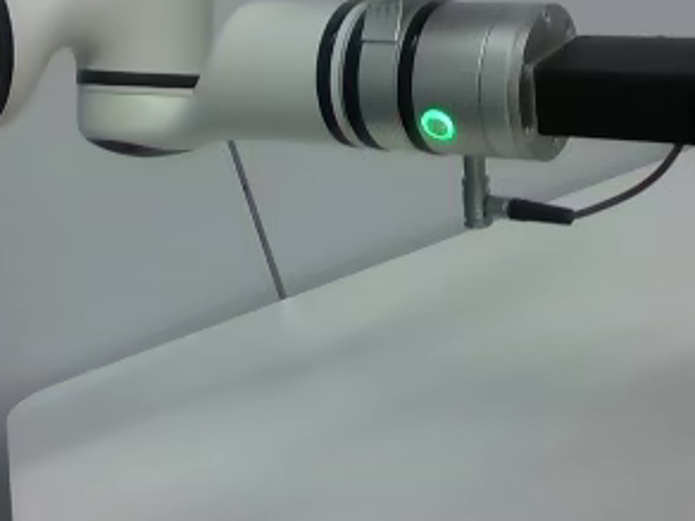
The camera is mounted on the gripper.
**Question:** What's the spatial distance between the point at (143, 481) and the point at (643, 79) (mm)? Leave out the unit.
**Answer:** 368

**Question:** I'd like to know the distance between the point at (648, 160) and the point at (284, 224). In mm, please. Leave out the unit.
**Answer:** 256

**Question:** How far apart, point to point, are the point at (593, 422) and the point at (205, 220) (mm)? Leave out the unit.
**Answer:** 331

